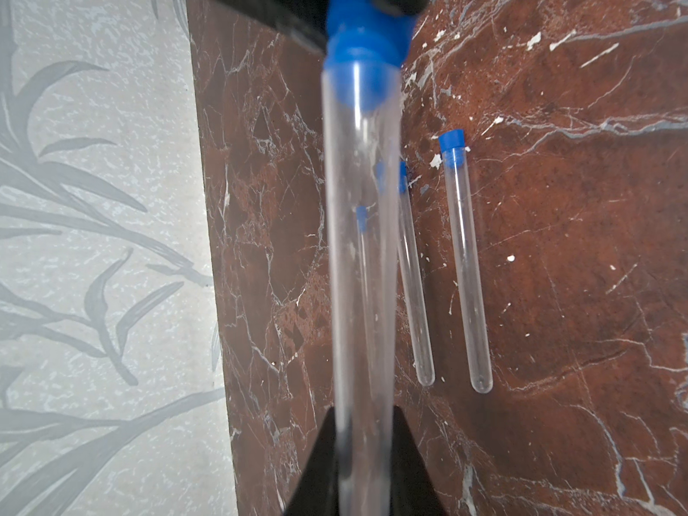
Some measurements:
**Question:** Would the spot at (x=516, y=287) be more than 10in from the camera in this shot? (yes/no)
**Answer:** No.

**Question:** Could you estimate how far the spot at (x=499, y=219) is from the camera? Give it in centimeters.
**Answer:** 17.6

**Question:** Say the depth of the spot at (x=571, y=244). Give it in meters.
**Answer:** 0.149

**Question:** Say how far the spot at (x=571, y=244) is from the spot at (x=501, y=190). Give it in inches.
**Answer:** 1.9

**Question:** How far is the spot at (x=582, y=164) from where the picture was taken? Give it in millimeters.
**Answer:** 143

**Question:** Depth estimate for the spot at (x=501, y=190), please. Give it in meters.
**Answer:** 0.175

